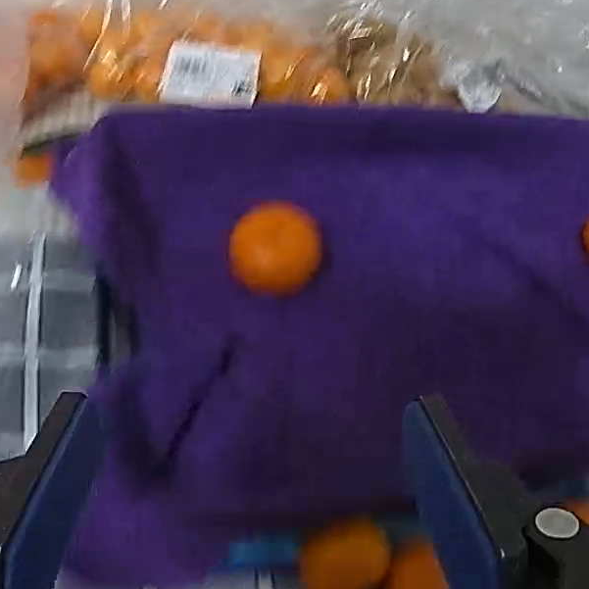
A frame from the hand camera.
Say whether the barcode label appears up or down from the purple terry towel near (252,413) in the image.
A. up
B. down
A
In terms of distance from the camera, is the barcode label closer or farther than the purple terry towel near (252,413)?
A. farther
B. closer
A
Is the round orange citrus fruit near (273,245) more than 3 in wide?
A. Yes
B. No
B
